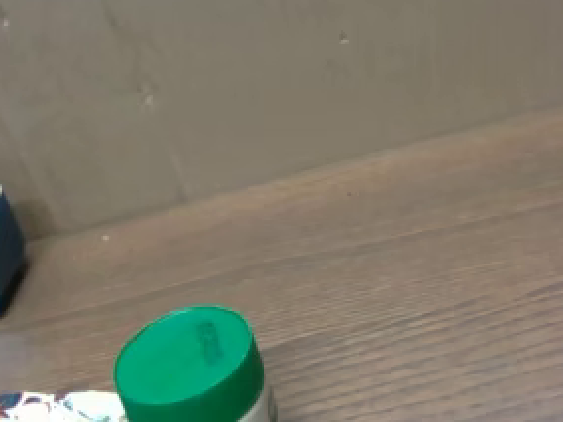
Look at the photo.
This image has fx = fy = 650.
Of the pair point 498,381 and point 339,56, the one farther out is point 339,56.
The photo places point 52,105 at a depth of 24.4 inches.
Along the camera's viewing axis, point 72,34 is 23.1 inches out.
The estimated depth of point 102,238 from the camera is 25.3 inches.
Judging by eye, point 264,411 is 11.4 inches from the camera.
